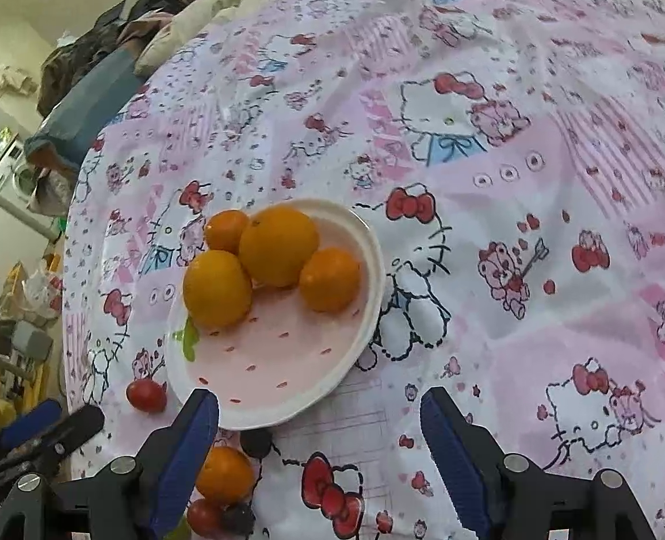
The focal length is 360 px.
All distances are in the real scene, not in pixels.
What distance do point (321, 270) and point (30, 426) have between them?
0.249 meters

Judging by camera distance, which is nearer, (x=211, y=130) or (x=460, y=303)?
(x=460, y=303)

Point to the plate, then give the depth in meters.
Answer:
[369, 276], 0.241 meters

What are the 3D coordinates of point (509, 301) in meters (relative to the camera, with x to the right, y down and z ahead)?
(0.113, 0.018, 0.206)

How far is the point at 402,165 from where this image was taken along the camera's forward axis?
28.8cm

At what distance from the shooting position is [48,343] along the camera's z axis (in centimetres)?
143.5

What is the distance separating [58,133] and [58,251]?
6.968 ft

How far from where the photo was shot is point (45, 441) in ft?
0.387

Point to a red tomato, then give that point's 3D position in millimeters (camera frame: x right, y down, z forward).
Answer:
(204, 517), at (-87, 167, 188)

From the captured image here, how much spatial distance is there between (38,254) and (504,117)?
2889 mm

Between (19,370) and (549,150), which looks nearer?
(549,150)

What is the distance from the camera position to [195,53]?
0.594 metres

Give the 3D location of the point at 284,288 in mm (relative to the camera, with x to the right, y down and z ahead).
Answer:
(-40, 15, 291)

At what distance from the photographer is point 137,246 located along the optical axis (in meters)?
0.392

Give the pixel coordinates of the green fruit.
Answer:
[178,534]

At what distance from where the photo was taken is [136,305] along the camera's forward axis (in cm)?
34.2

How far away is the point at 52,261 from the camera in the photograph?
1.865 m

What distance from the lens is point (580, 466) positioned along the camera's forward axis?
0.129 meters

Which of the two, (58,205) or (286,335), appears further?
(58,205)

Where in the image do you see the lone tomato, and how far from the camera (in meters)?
(146, 395), 0.266 meters

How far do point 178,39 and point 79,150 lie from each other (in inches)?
17.78
